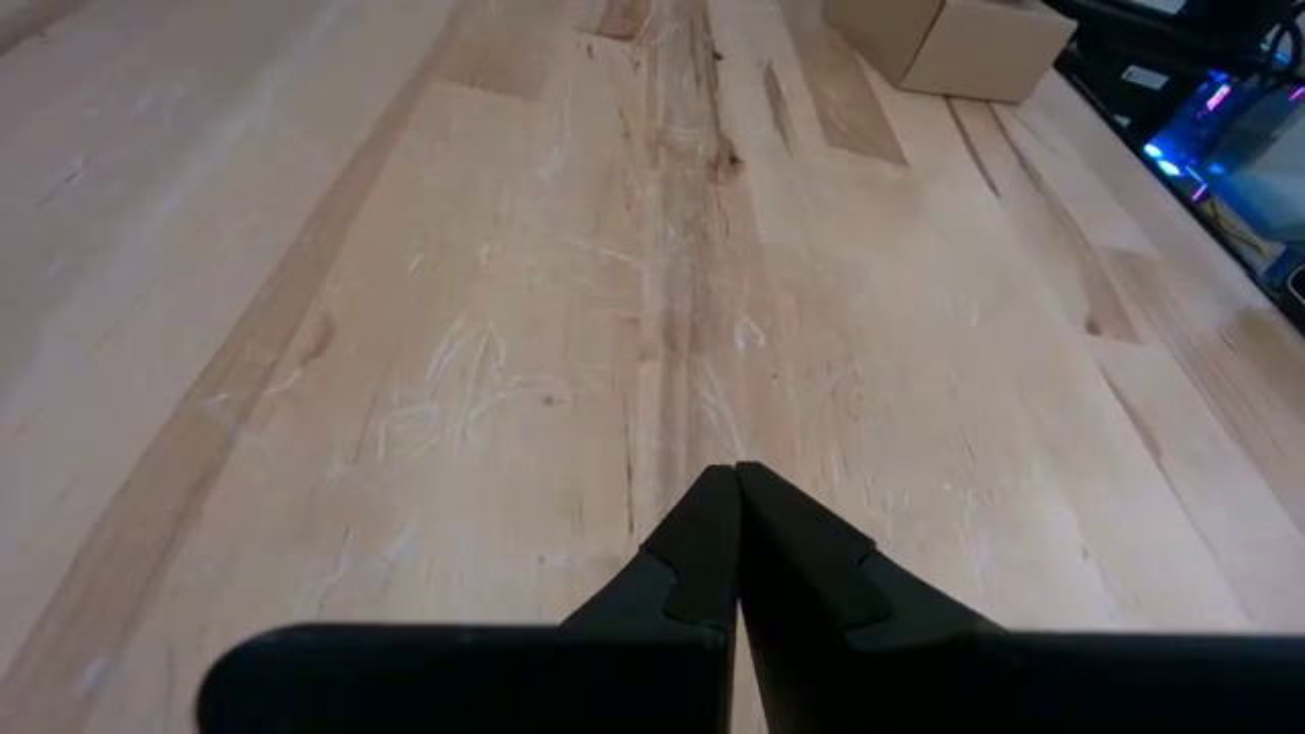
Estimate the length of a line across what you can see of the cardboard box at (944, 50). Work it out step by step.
Actual span ≈ 11.7 cm
Edges: (857, 50), (1061, 50)
Span in pixels = 1061 − 857 = 204 px
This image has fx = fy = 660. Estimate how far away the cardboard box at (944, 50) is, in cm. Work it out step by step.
Distance from the camera = focal length × actual span ÷ span in pixels = 660 × 11.7 ÷ 204 = 37.9 cm
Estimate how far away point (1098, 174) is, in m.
0.365
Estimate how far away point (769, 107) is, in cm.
32.5
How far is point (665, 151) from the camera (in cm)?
27.3
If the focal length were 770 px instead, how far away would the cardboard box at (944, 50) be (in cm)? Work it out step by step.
Distance from the camera = focal length × actual span ÷ span in pixels = 770 × 11.7 ÷ 204 = 44.2 cm
